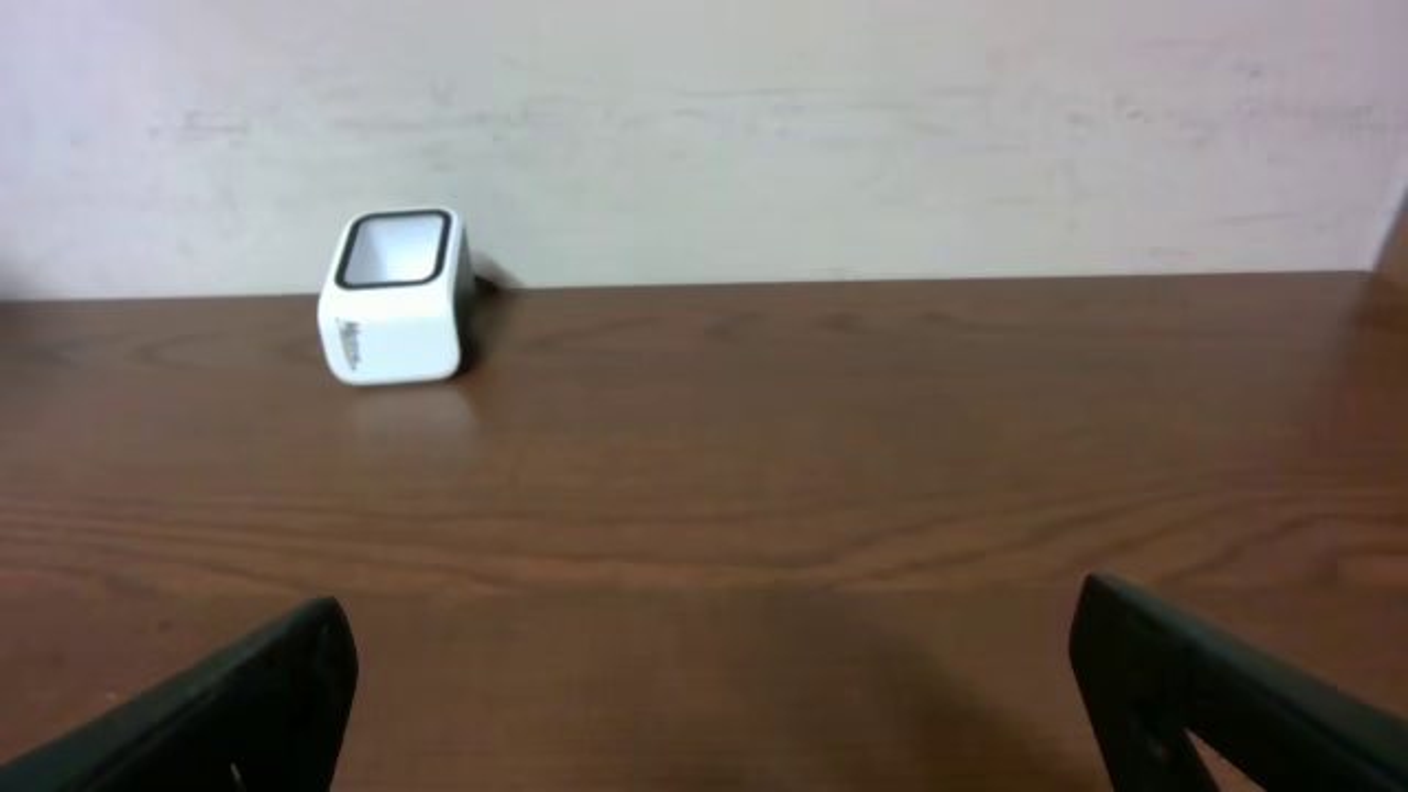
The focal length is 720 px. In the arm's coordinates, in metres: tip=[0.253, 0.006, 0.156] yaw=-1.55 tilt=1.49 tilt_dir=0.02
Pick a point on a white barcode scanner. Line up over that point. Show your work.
White barcode scanner: pixel (399, 284)
Where the gripper would land: below the image
Offset right in the image ~ -0.201 m
Offset up in the image ~ 0.375 m
Image right, in the arm's axes = (cos(yaw), sin(yaw)) = (cos(-1.55), sin(-1.55)) = (0.021, -1.000)
Image up, in the arm's axes = (-sin(yaw), cos(yaw)) = (1.000, 0.021)
Move = offset right * image right + offset up * image up = -0.201 * (0.021, -1.000) + 0.375 * (1.000, 0.021) = (0.371, 0.209) m
Target = tip + move = (0.253, 0.006) + (0.371, 0.209) = (0.624, 0.215) m
Distance to move = sqrt(0.371**2 + 0.209**2) = 0.426 m
Lined up before moving (within 0.02 m)? 0.426 >= 0.02, so no
